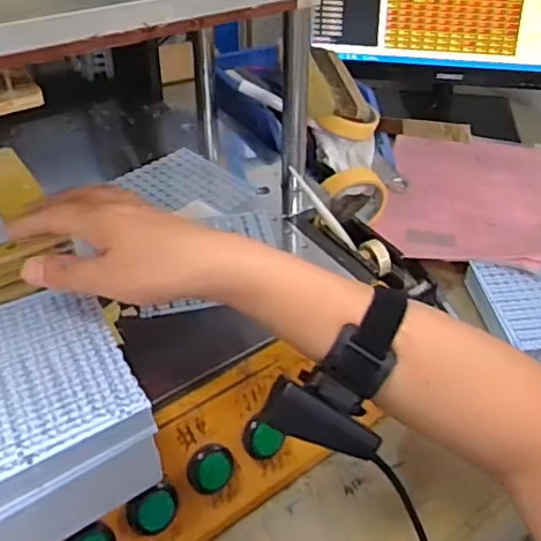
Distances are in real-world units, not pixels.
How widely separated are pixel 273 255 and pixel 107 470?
0.154m

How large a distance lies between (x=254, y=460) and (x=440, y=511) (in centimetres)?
14.9

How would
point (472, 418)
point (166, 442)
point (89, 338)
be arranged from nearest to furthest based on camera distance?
point (472, 418) → point (89, 338) → point (166, 442)

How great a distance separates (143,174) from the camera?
69.0 centimetres

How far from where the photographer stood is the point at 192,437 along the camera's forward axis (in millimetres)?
470

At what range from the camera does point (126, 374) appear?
38.9cm

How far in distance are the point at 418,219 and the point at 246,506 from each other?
15.12 inches

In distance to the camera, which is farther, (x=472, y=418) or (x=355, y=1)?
(x=355, y=1)

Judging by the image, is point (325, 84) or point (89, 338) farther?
point (325, 84)

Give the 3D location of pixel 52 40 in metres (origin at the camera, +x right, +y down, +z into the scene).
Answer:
(-0.118, -0.126, 0.348)

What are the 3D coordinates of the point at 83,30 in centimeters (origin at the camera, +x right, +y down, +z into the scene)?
(-10.5, -13.5, 35.7)

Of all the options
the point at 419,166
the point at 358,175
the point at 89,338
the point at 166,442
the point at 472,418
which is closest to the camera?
the point at 472,418

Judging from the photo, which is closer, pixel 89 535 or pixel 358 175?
pixel 89 535

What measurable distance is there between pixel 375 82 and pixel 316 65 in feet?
1.313

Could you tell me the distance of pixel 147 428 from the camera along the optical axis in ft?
1.262

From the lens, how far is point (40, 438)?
1.181 feet

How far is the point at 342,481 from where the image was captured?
52.1cm

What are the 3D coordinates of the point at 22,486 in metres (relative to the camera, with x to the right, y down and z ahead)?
(-0.121, 0.104, 0.353)

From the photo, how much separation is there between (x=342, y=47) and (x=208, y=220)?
0.415 metres

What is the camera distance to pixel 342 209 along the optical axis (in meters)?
0.780

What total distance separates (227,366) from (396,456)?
155 millimetres

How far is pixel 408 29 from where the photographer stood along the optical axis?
84.8 centimetres

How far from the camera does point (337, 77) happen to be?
74.1cm
